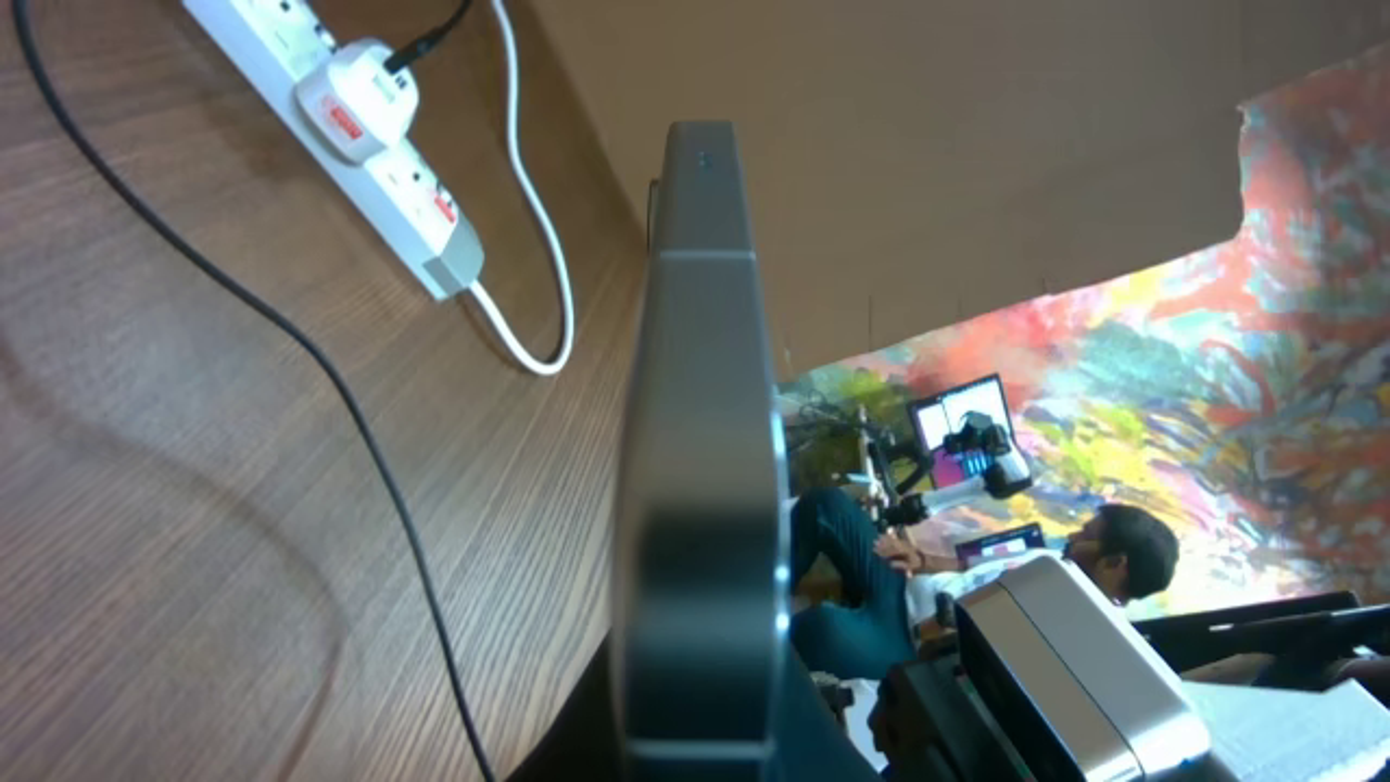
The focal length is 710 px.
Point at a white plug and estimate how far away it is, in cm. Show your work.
Location: (359, 98)
Endpoints: (322, 132), (400, 70)
Apparent span = sqrt((400 - 322)^2 + (132 - 70)^2) = 100 px
Real span ≈ 5.6 cm
Depth = focal length * real span / apparent span = 710 * 5.6 / 100 = 39.8 cm
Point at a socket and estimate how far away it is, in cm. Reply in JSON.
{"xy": [276, 44], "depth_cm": 36.1}
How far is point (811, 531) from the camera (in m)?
1.95
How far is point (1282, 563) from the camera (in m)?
3.01
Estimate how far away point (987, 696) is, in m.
0.17
